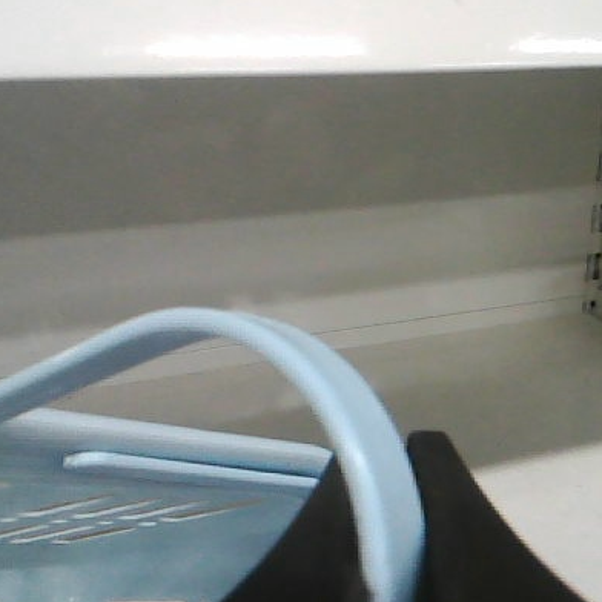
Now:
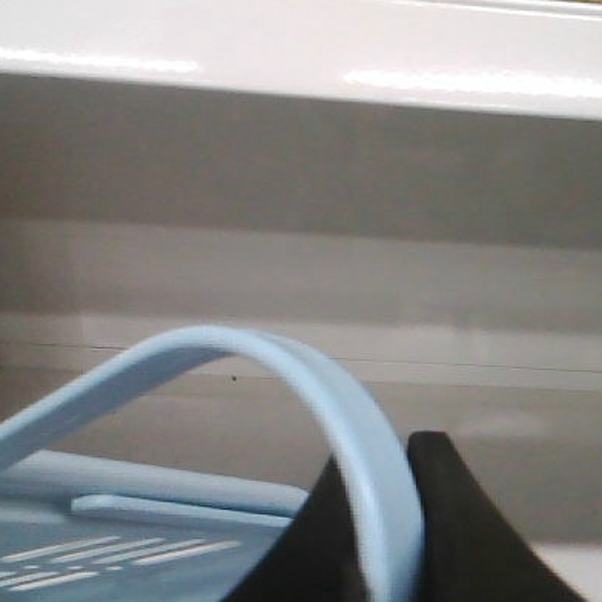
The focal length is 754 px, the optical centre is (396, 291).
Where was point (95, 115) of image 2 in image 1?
out of view
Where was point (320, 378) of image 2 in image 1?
moved
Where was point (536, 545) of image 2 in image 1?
hidden
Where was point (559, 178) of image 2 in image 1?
[312, 144]
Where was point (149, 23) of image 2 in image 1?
out of view
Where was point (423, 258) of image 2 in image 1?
[190, 244]
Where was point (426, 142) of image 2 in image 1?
[167, 123]
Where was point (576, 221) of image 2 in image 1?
[337, 184]
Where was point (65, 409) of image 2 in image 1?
moved
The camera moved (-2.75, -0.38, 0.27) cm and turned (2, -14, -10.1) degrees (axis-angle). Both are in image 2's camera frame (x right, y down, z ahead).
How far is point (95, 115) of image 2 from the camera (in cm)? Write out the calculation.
In image 1: out of view, so can't triangulate
Depth: about 52.7 cm
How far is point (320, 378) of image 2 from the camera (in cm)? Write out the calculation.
In image 1: it moved, so can't triangulate
Depth: about 10.2 cm
